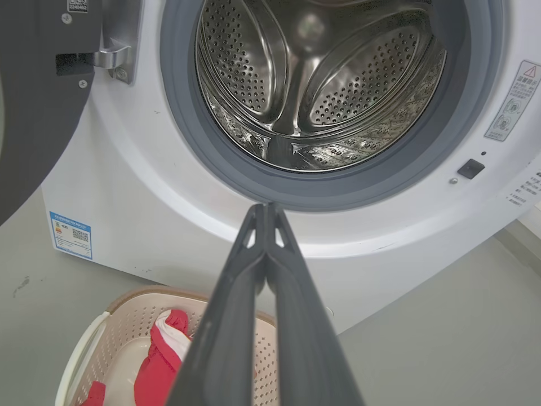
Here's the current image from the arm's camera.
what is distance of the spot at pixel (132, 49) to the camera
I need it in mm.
roughly 275 millimeters
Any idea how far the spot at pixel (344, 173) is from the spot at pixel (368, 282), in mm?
roughly 192 millimeters
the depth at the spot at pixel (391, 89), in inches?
roughly 25.9 inches
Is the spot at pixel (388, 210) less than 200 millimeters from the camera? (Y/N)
N
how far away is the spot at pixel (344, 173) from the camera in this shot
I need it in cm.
roughly 41.5 centimeters
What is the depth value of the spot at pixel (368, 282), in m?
roughly 0.467 meters
